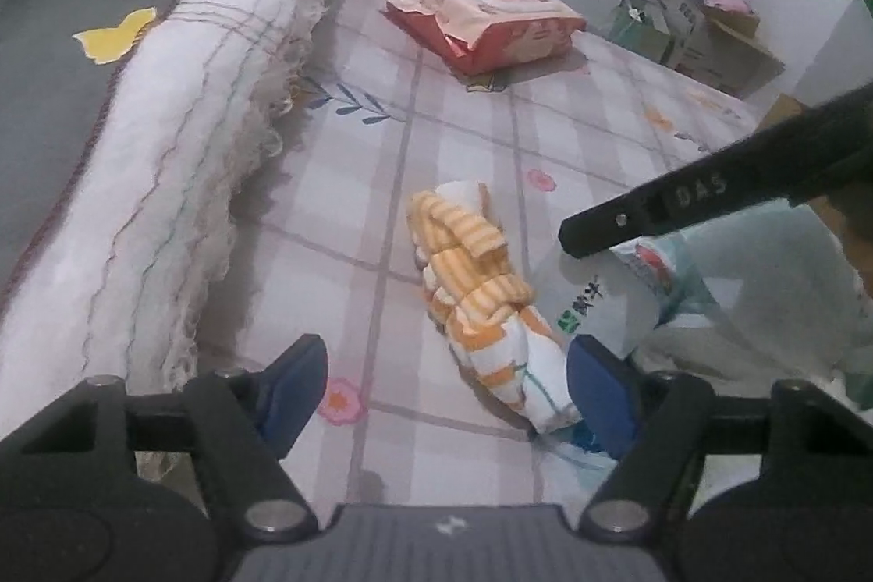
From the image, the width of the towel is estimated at 4.2 centimetres.
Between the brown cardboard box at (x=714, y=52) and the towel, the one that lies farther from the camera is the brown cardboard box.
